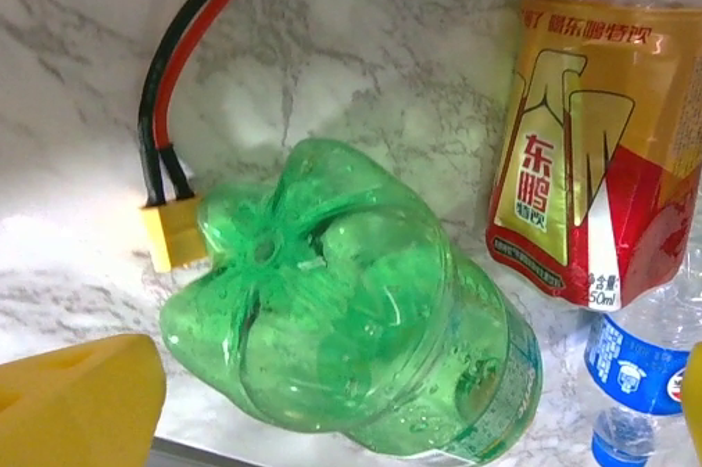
### If a cursor moved straight across the picture from right to left, would it pass the green bottle @ (x=347, y=341) before the red-and-gold-labelled bottle @ (x=605, y=140)?
no

### In Hebrew reading order, which of the green bottle @ (x=347, y=341) or the red-and-gold-labelled bottle @ (x=605, y=140) would be read first?
the red-and-gold-labelled bottle

